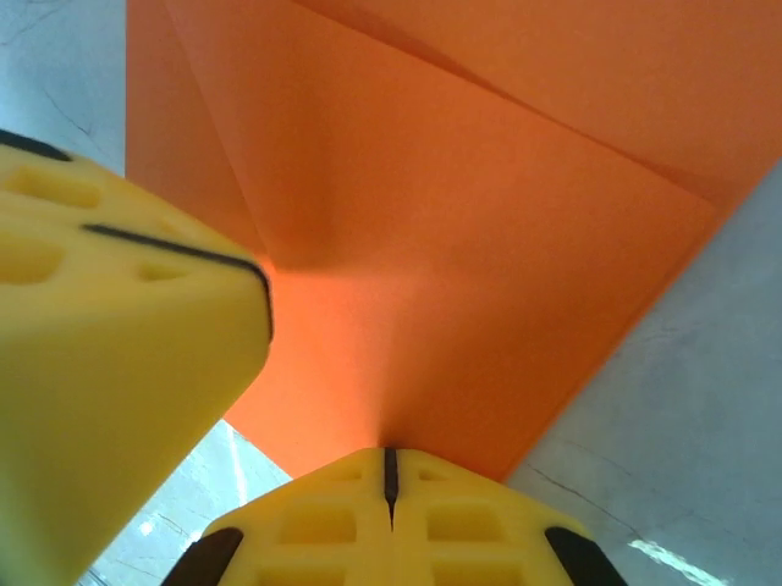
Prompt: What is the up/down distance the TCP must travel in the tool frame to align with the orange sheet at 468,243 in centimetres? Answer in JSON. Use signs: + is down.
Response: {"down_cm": -4.9}

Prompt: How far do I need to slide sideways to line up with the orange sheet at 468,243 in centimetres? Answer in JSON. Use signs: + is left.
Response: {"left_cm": -1.0}

